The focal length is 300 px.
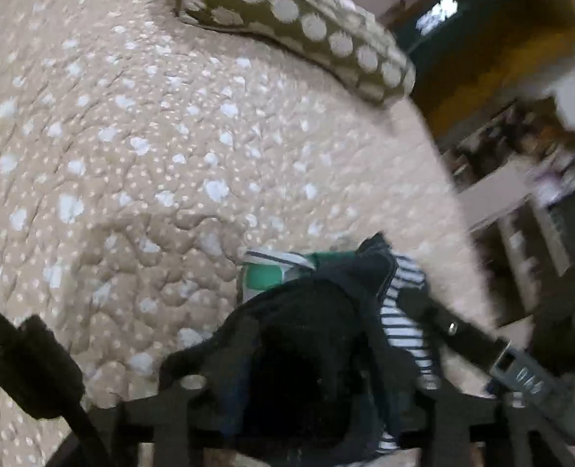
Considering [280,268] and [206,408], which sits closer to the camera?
[206,408]

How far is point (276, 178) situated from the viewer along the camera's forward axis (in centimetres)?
24.1

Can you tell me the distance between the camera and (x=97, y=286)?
12.8 centimetres

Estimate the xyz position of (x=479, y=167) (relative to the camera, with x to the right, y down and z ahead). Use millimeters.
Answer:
(1425, -514, 1894)

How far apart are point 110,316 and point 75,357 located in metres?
0.028

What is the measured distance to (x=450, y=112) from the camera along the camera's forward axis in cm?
226.6

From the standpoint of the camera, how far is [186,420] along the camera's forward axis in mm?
60

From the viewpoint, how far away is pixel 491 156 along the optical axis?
179.9 centimetres

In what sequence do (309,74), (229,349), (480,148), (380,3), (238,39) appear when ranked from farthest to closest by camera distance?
(480,148)
(380,3)
(309,74)
(238,39)
(229,349)

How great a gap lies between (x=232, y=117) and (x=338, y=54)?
0.229 m

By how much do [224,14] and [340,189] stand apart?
253 mm

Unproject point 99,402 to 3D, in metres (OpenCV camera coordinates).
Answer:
(-0.088, 0.075, 0.102)

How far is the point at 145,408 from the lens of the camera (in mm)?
65

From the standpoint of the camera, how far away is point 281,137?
0.273 metres

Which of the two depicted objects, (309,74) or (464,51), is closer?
(309,74)

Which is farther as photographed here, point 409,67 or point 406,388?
point 409,67

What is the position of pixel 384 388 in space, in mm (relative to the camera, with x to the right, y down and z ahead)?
(27, 44, 74)

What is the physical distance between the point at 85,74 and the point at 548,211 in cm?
213.9

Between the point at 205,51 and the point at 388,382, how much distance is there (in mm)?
332

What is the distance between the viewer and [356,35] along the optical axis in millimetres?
357

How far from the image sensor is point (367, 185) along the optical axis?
1.083 ft

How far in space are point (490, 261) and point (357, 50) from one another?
5.330 ft

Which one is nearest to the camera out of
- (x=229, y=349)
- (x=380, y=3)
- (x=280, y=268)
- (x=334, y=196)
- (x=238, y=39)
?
(x=229, y=349)
